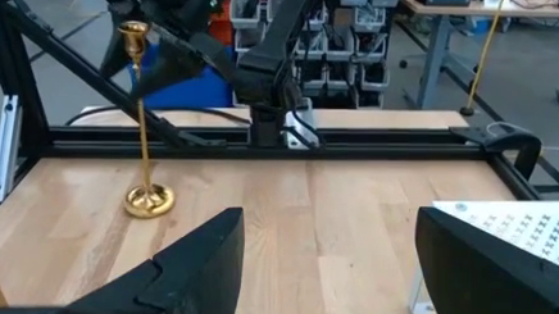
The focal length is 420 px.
> Range to the point at (203, 265) in mm? Just the number.
73
> For this image, determine the depth of the point at (371, 78). Give it in mm. Just the number.
2358
> Depth estimate for the point at (282, 50), please. Give it in mm. Just the number.
597
> What's the camera-distance offset of the point at (473, 181) beyond the point at (186, 247) in mm? Just the number.
548
> How far from the camera would you say the point at (148, 233) is in mm? Just the number.
520
> Taking 40 millimeters as the threshold, is the point at (239, 215) beyond it from the camera?
yes
> I'd like to know the distance between the point at (203, 265) and the point at (282, 50). Give it in mm. Just the number.
551
